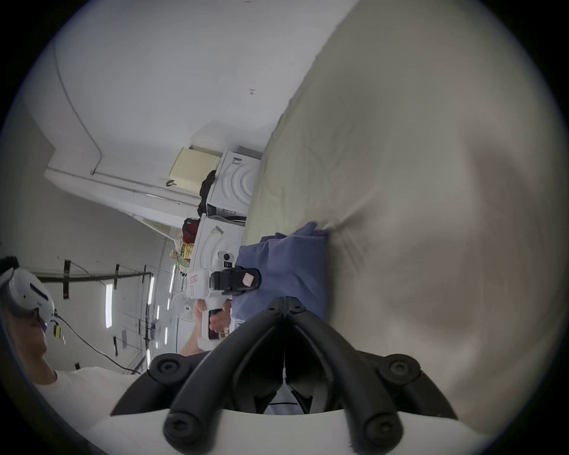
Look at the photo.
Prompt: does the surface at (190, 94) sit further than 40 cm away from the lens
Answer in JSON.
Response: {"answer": true}

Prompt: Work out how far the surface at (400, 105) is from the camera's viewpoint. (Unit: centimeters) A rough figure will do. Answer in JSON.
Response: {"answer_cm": 11}

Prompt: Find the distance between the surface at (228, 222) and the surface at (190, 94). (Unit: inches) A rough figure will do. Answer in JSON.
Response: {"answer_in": 43}

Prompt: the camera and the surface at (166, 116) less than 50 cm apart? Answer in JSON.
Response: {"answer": false}

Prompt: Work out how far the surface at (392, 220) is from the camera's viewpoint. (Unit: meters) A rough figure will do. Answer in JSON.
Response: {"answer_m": 0.12}

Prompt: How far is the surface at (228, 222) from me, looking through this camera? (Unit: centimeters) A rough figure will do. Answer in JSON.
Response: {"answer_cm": 127}

